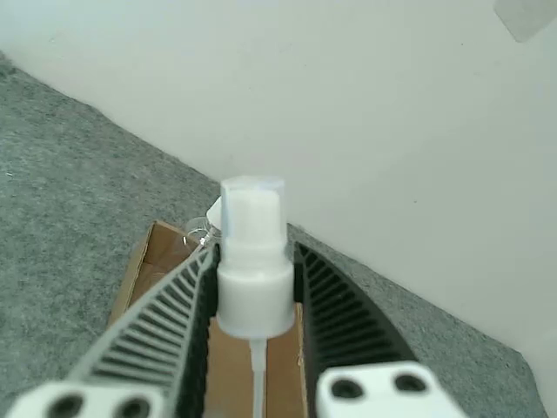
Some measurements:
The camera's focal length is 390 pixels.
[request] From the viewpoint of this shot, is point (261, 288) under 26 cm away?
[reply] Yes
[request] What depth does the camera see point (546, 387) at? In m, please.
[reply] Approximately 0.777 m
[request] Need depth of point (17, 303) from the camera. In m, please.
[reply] Approximately 0.312 m
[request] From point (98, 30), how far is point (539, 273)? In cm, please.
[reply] Approximately 78.3 cm
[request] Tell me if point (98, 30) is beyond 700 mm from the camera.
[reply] No
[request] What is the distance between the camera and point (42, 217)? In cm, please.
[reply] Approximately 39.3 cm
